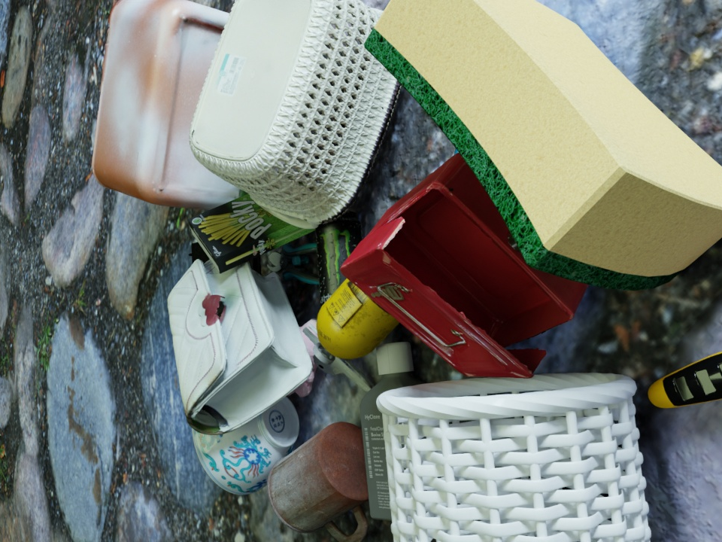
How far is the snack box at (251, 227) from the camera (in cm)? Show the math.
Edge pixels: (218, 272), (313, 228)
Actual span ≈ 12.3 cm
Span in the image = √((313 - 218)² + (272 - 228)²) = 105 px
Focal length ≈ 690 px
Distance from the camera = focal length · actual span / span in the image = 690 · 12.3 / 105 = 80.8 cm
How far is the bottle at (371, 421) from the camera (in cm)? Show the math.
Edge pixels: (411, 343), (369, 510)
Actual span ≈ 17.4 cm
Span in the image = √((411 - 369)² + (510 - 343)²) = 172 px
Distance from the camera = focal length · actual span / span in the image = 690 · 17.4 / 172 = 69.8 cm
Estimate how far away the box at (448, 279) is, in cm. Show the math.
Edge pixels: (384, 212), (545, 354)
Actual span ≈ 17.6 cm
Span in the image = √((545 - 384)² + (354 - 212)²) = 215 px
Distance from the camera = focal length · actual span / span in the image = 690 · 17.6 / 215 = 56.5 cm
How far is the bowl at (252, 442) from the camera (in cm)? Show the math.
Edge pixels: (198, 459), (299, 424)
Actual span ≈ 12.8 cm
Span in the image = √((299 - 198)² + (459 - 424)²) = 107 px
Distance from the camera = focal length · actual span / span in the image = 690 · 12.8 / 107 = 82.5 cm
